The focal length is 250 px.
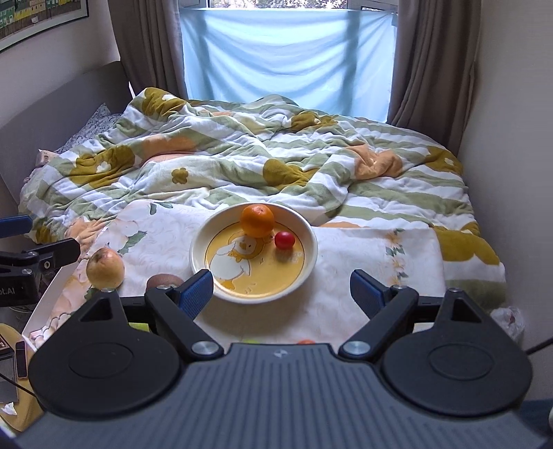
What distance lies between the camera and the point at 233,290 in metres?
0.36

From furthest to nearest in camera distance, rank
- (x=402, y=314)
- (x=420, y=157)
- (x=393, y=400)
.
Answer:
1. (x=420, y=157)
2. (x=402, y=314)
3. (x=393, y=400)

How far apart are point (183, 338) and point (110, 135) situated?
1.29 m

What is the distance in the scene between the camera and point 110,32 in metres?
1.13

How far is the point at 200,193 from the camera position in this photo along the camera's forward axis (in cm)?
81.9

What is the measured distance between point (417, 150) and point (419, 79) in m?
0.44

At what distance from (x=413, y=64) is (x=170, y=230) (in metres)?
1.31

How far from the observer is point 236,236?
44.3 centimetres

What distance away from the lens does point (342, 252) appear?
1.377 ft

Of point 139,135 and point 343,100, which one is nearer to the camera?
point 139,135

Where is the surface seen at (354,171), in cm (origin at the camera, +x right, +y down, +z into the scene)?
(25.4, -13.9, 84.8)

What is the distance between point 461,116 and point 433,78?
0.25m

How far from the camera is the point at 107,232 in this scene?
45.0 centimetres

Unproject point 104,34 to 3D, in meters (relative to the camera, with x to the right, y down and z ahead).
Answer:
(-1.155, -1.178, 1.089)

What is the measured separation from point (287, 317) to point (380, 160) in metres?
0.75

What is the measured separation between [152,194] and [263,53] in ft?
3.53

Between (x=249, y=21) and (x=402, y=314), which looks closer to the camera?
(x=402, y=314)

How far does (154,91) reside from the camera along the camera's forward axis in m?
1.08

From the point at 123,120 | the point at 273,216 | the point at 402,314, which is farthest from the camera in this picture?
the point at 123,120

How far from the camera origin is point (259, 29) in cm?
122.6

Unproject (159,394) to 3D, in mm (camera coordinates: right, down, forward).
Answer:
(-24, 37, 38)

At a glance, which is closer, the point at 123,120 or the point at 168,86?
the point at 123,120

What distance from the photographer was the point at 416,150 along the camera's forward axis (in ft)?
3.16
